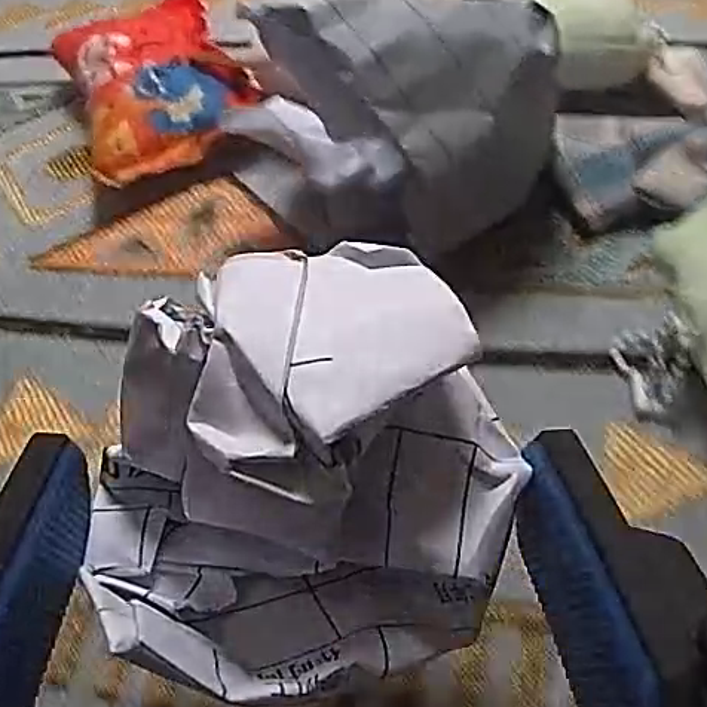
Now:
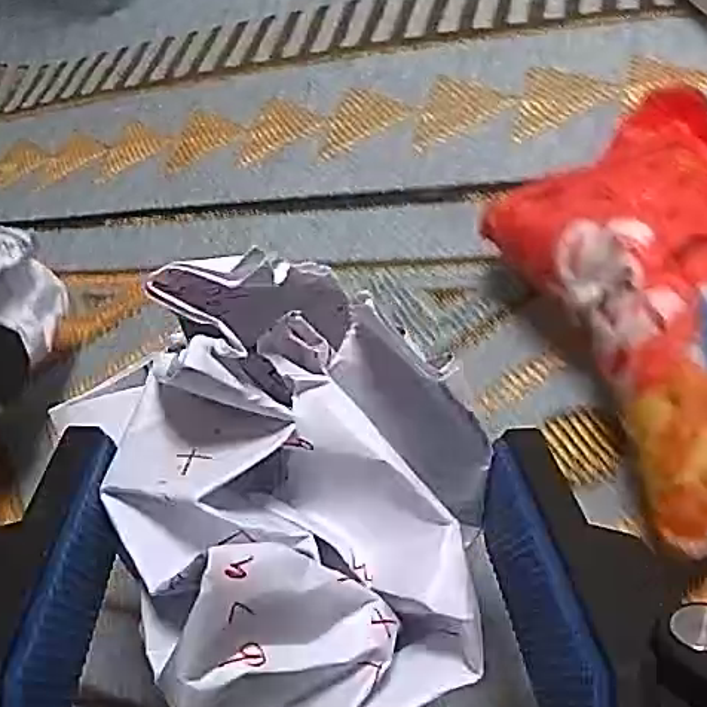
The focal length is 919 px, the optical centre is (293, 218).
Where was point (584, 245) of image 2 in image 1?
[92, 47]
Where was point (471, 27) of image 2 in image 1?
out of view
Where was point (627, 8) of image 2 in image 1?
out of view
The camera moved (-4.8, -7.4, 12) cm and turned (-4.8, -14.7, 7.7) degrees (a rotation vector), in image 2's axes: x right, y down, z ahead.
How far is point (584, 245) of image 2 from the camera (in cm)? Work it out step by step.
Same point in image 1: (92, 47)
Lens distortion: too large to triangulate
Depth ~ 14.9 cm
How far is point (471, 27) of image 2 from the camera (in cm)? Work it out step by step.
Same point in image 1: out of view, so can't triangulate
Depth ~ 24.4 cm
